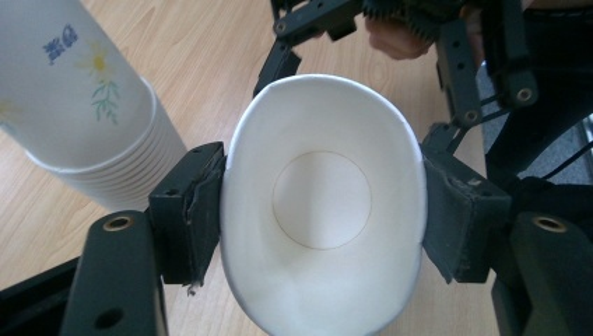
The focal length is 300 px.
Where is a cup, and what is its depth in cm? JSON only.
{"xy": [322, 203], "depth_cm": 13.3}
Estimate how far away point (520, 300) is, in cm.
6.4
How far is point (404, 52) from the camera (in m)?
0.180
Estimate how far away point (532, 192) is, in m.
0.336
